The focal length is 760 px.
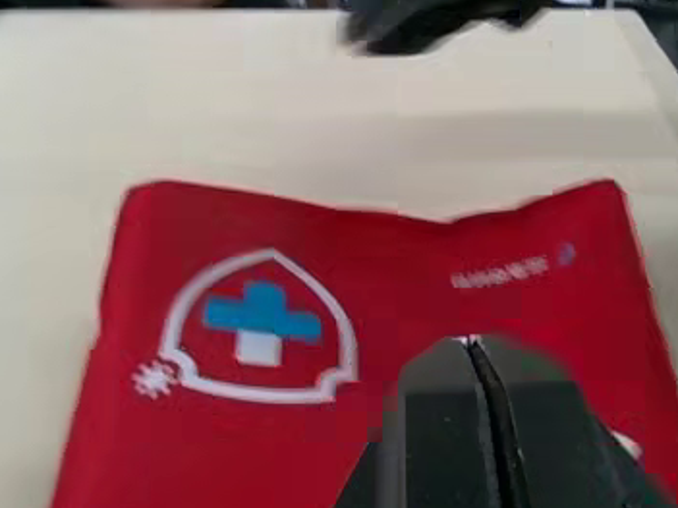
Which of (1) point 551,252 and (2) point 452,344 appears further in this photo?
(1) point 551,252

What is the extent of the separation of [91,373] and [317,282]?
0.238 ft

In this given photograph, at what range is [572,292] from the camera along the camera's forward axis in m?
0.241

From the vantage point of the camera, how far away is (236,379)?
21.5 cm

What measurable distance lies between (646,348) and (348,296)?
0.304 ft

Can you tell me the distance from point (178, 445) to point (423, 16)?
0.526ft

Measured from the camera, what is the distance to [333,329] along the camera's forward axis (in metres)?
0.233

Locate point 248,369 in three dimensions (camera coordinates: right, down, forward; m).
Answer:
(-0.026, 0.033, 0.218)

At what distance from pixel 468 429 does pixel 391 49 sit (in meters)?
0.218

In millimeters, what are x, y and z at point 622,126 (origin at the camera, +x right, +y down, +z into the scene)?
(177, -79, 463)

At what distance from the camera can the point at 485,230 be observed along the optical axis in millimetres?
271

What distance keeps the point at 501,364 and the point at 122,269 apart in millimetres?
180

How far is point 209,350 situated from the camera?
0.721 ft

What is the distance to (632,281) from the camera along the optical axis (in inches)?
9.41

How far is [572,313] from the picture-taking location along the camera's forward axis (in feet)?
0.766

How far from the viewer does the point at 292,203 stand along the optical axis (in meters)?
0.270

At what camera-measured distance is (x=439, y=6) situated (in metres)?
0.258

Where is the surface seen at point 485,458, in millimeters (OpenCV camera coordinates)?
(13, 18, 66)

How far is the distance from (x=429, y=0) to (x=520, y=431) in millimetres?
214

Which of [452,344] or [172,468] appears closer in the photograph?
[452,344]
